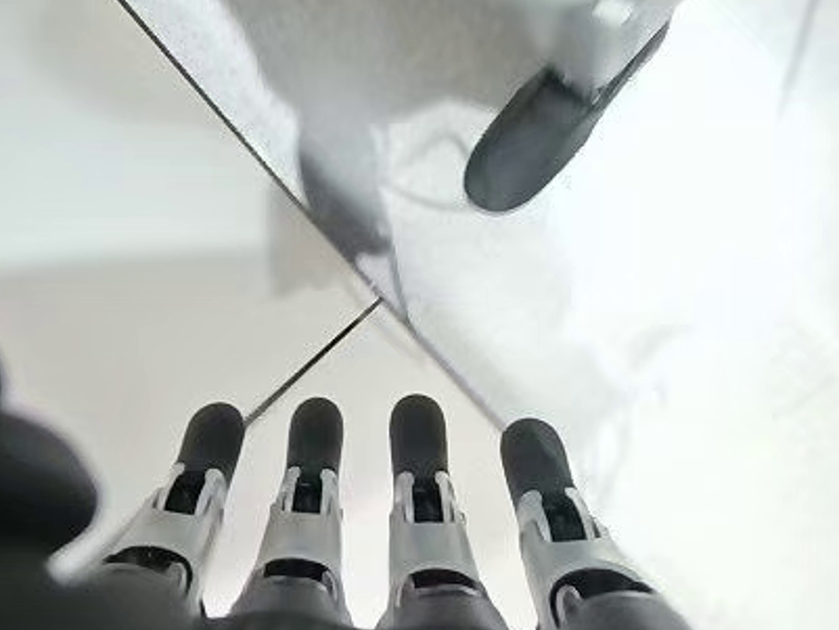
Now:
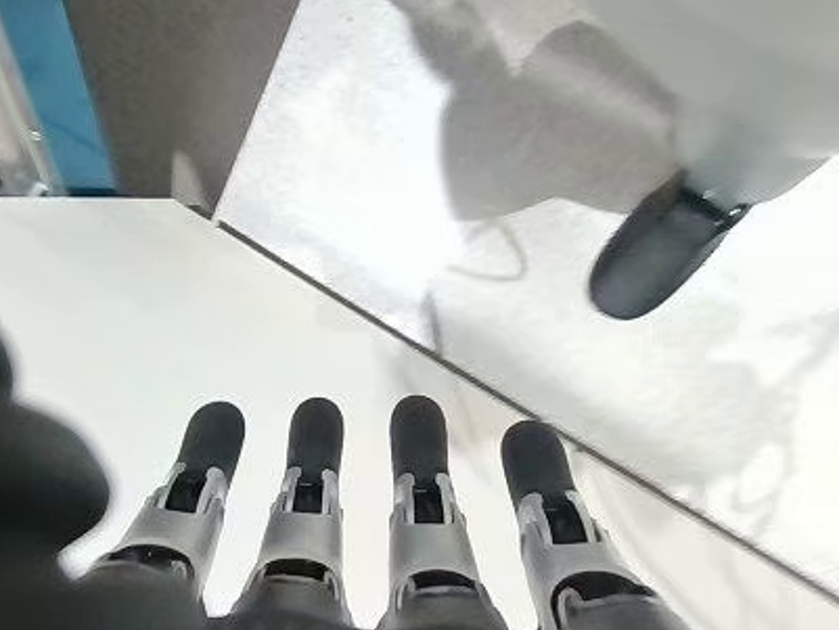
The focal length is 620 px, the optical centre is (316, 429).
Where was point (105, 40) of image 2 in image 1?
out of view
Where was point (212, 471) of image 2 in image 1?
on the gripper
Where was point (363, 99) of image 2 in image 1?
out of view
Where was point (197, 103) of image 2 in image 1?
out of view
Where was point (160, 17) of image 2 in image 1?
out of view
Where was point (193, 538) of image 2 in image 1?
on the gripper
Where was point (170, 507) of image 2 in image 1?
on the gripper
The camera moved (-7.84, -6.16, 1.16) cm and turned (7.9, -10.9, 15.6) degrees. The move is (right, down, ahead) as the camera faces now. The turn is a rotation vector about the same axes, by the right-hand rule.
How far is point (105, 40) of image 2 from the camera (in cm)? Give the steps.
Match in image 1: out of view, so can't triangulate
Estimated depth ≈ 57.4 cm
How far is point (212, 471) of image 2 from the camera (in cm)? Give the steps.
Match in image 1: it moves with the camera, so can't triangulate
Estimated depth ≈ 11.7 cm
